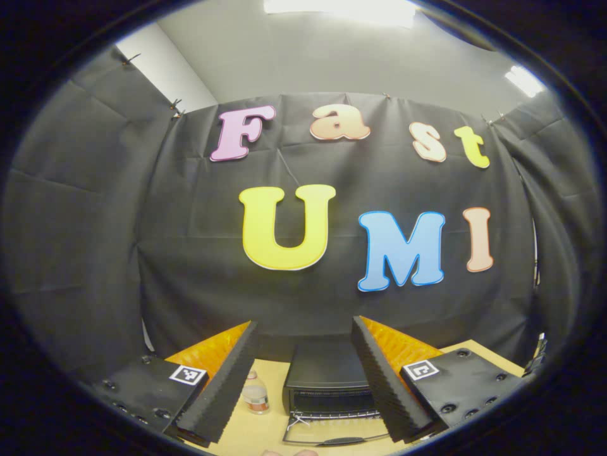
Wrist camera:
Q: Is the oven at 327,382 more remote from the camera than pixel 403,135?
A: no
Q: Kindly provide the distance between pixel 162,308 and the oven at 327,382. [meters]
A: ~0.765 m
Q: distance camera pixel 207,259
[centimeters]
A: ~69.1 cm
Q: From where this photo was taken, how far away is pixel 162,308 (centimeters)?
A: ~66.6 cm
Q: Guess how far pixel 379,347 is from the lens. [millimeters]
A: ~94 mm
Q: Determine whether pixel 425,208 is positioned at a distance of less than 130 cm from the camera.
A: yes
